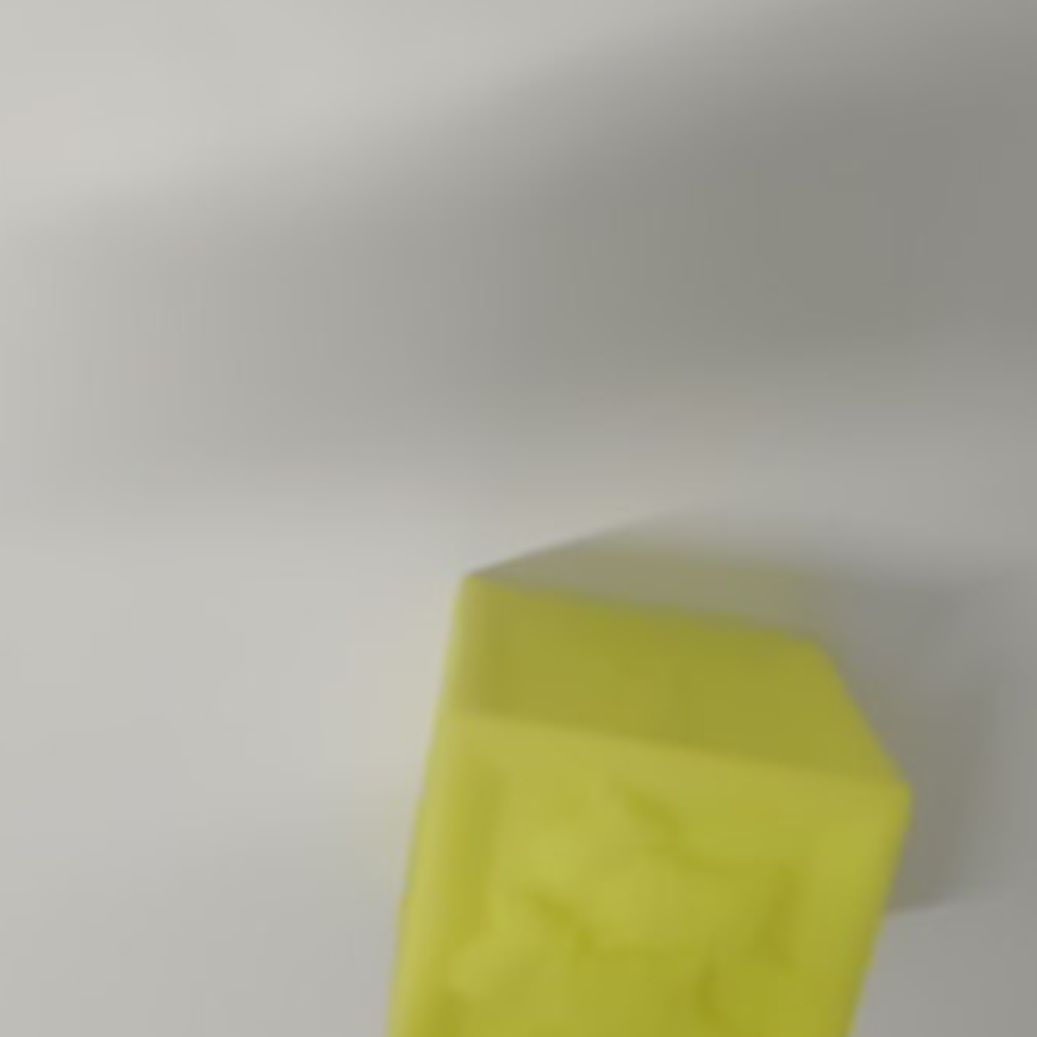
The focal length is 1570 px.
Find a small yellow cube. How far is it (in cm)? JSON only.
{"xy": [661, 814], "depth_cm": 18.3}
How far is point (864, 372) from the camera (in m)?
0.223
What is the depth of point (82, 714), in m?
0.238
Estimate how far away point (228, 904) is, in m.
0.247
